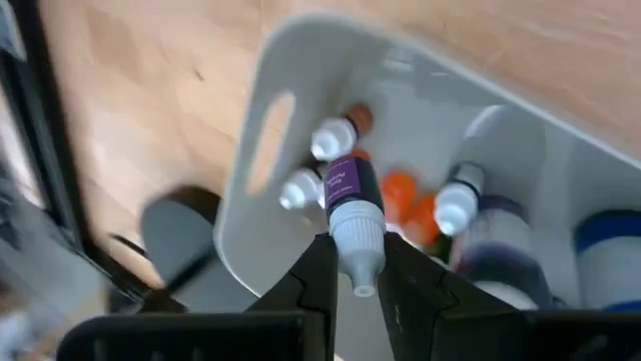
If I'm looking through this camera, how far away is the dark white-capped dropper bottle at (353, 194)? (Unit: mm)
It's about 102 millimetres away.
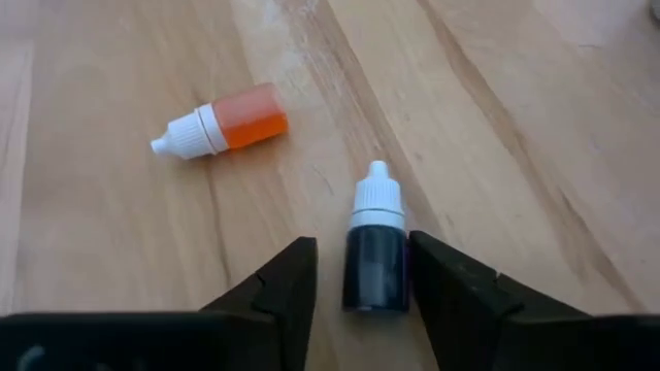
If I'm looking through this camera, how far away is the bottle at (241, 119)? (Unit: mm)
It's about 117 millimetres away.
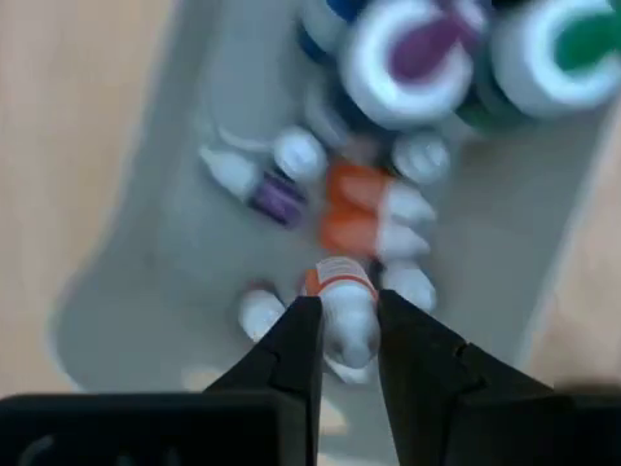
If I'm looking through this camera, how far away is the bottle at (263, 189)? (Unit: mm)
It's about 176 millimetres away.
